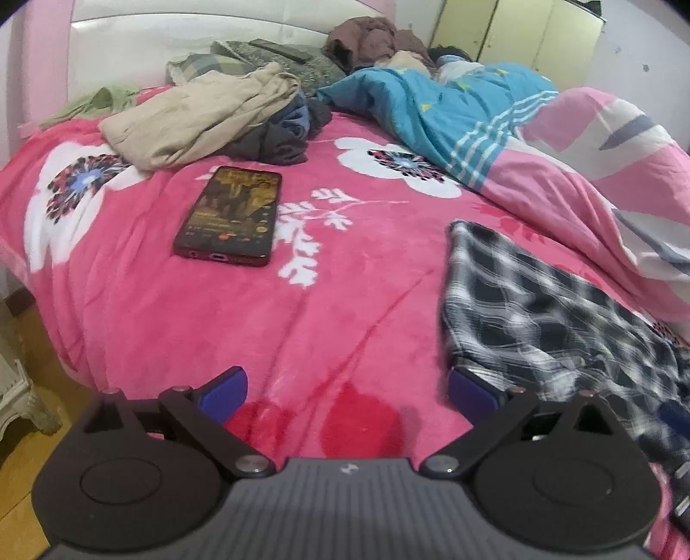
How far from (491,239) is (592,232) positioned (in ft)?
0.917

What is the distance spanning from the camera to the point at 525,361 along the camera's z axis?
20.6 cm

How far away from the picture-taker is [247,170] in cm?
32.7

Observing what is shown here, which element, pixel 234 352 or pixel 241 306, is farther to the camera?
pixel 241 306

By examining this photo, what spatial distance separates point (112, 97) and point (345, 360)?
22.83 inches

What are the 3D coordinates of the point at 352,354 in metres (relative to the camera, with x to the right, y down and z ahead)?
(0.003, 0.036, 0.193)

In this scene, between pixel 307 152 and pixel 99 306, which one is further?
pixel 307 152

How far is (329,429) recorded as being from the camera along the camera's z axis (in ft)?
0.512

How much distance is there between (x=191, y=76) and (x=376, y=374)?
72.1 centimetres

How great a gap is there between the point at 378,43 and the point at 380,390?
109.1 centimetres

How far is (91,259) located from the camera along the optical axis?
0.196 metres

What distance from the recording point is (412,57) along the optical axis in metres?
0.969

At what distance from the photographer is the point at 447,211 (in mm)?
416

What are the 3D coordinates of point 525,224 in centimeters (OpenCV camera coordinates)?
(30.7, -12.1, 48.1)

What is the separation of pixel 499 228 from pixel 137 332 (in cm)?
46.1

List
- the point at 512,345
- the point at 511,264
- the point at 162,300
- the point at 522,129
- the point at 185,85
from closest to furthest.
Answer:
1. the point at 162,300
2. the point at 512,345
3. the point at 511,264
4. the point at 185,85
5. the point at 522,129

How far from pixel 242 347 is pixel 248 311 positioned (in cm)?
2.8

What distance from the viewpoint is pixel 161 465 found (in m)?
0.052

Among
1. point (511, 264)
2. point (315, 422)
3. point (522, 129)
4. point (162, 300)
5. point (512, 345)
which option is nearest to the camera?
point (315, 422)

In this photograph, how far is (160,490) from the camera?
4.6 centimetres

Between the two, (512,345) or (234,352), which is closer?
(234,352)

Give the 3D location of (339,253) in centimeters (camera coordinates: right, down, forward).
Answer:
(-0.6, -3.4, 26.4)

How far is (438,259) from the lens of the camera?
306 mm
